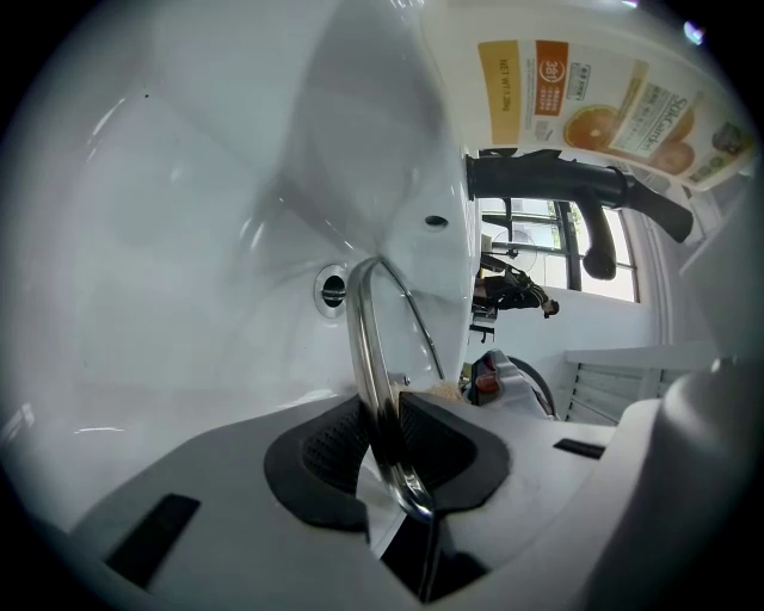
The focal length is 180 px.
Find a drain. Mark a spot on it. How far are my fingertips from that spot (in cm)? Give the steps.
Where the fingertips would meet: pixel (395, 388), depth ~ 11.0 cm
Drain: pixel (330, 291), depth ~ 18.3 cm
Forward = object depth - fingertip depth = 18.3 - 11.0 = 7.3 cm
Right of the fingertips ~ -6.3 cm
Down from the fingertips ~ -6.8 cm
Distance = sqrt(forward**2 + right**2 + down**2) = sqrt(7.3**2 + (-6.3)**2 + (-6.8)**2) = 11.8 cm
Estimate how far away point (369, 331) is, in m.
0.106
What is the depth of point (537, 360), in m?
2.429
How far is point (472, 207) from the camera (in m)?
0.177
